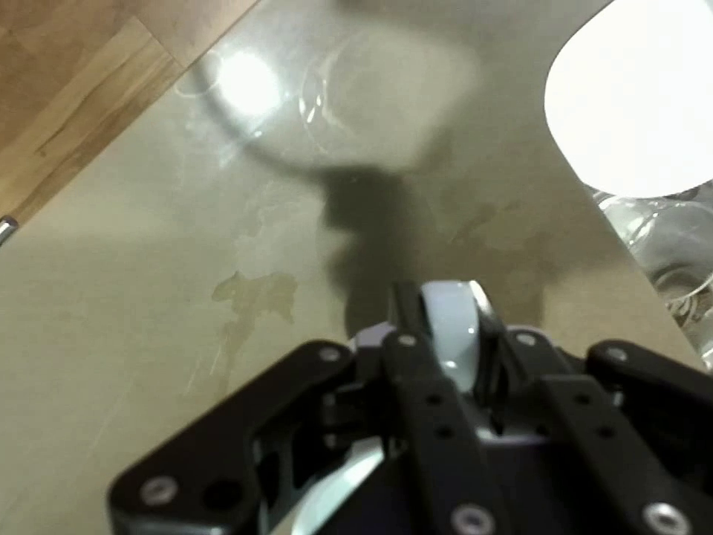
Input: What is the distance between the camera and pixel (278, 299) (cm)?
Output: That's 27.9 cm.
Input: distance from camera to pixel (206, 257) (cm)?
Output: Approximately 26.9 cm.
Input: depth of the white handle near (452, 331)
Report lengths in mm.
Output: It's about 142 mm away.
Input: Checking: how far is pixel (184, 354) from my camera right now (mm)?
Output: Roughly 289 mm.
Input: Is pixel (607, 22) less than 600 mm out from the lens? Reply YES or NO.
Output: YES
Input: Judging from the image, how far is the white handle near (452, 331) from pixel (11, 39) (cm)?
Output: Close to 125.9 cm.
